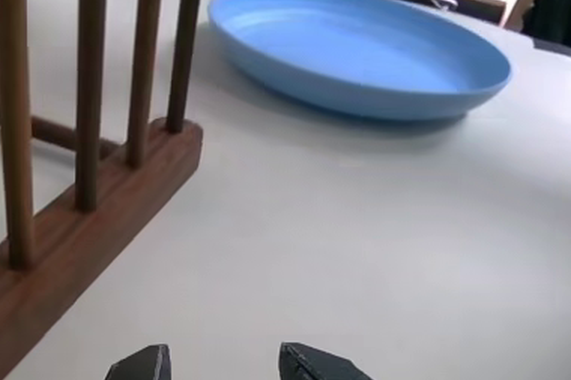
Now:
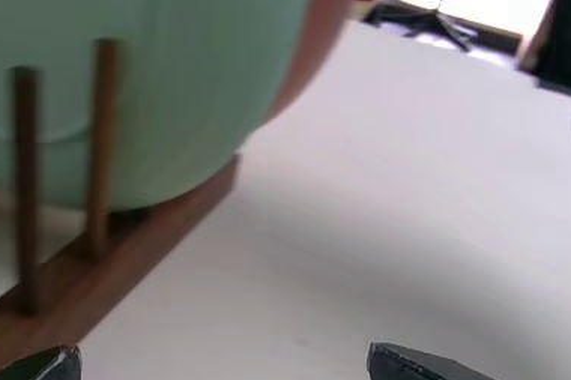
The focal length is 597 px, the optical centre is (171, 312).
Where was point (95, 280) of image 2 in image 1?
[26, 294]
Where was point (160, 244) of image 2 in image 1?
[112, 243]
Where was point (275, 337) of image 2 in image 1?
[253, 351]
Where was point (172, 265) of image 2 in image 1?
[129, 267]
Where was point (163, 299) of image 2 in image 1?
[117, 311]
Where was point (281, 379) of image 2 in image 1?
out of view
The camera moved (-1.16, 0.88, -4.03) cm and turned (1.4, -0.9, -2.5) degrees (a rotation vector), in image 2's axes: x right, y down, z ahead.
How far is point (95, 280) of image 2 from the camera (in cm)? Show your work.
Same point in image 1: (26, 294)
Lens distortion: small
Corrected for the turn = (26, 294) rotated by (-1.4, 0.9, 2.5) degrees = (37, 303)
Disparity in x = 37 - 95 = -58 px
Pixels from centre = 37 - 171 = -134 px
Depth = (focal length · move right - pixels from centre · move ahead) / disparity = (597 · (-1.16) - (-134) · (-4.03)) / (-58) = (-692.52 - 540.02) / (-58) = -1232.54 / (-58) = 21.3 cm
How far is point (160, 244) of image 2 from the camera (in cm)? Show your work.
Same point in image 1: (112, 243)
Lens distortion: small
Corrected for the turn = (112, 243) rotated by (-1.4, 0.9, 2.5) degrees = (124, 256)
Disparity in x = 124 - 160 = -36 px
Pixels from centre = 124 - 171 = -47 px
Depth = (focal length · move right - pixels from centre · move ahead) / disparity = (597 · (-1.16) - (-47) · (-4.03)) / (-36) = (-692.52 - 189.41) / (-36) = -881.93 / (-36) = 24.5 cm
